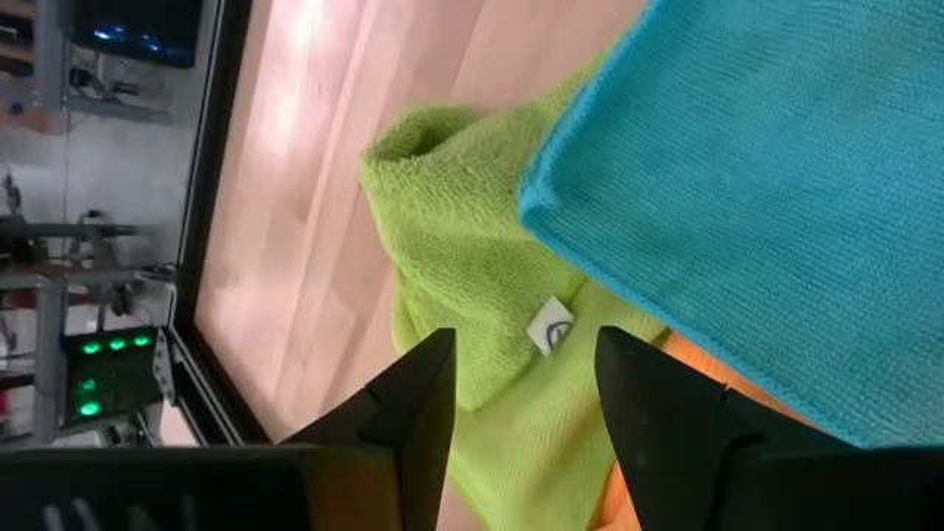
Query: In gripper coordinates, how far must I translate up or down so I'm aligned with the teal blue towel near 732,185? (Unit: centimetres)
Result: The gripper should go 2.9cm up.
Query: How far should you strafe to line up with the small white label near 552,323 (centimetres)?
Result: Maybe 2.1cm to the right.
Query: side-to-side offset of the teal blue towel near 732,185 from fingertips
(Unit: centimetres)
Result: 7.2cm to the right, more or less.
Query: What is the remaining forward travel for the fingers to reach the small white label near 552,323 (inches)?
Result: 3.1in in the pointing direction.
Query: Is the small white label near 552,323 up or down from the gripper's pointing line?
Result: Go down.
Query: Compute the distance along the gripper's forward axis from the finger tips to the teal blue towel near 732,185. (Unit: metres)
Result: 0.057m forward.
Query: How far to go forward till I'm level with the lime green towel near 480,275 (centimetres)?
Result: 8.9cm along the approach axis.
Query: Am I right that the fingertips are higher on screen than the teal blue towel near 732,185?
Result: No.
